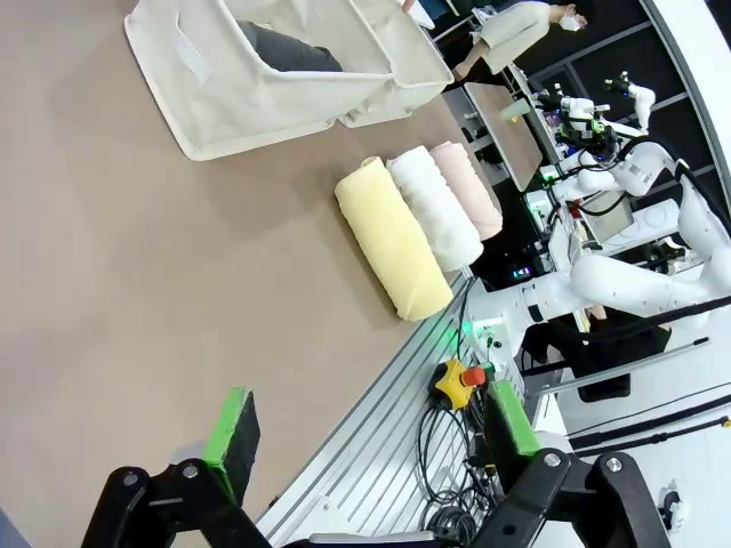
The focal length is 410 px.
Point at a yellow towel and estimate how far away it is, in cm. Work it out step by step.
Position in the image: (386, 231)
Endpoints: (354, 173), (433, 313)
Apparent size = sqrt((433 - 354)^2 + (313 - 173)^2) = 161 px
True size: about 20.7 cm
Distance = focal length * true size / apparent size = 410 * 20.7 / 161 = 52.7 cm
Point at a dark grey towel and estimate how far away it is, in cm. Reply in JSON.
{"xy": [282, 51], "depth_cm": 43.5}
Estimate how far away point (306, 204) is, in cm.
50.1
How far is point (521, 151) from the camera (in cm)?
214.8
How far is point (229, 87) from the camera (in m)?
0.33
